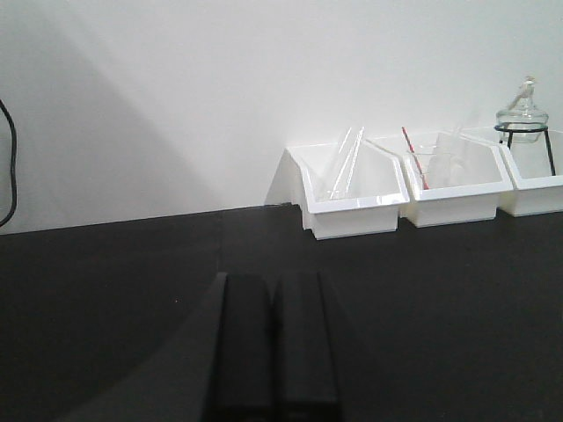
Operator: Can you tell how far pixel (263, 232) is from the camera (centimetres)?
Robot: approx. 72.5 centimetres
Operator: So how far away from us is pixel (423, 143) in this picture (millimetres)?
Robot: approx. 860 millimetres
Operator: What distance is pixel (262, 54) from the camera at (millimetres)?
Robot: approx. 792 millimetres
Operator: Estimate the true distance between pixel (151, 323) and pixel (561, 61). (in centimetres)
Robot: approx. 88.4 centimetres
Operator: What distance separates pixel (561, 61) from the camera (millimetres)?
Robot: approx. 851 millimetres
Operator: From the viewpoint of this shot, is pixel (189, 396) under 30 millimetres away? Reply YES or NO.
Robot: NO
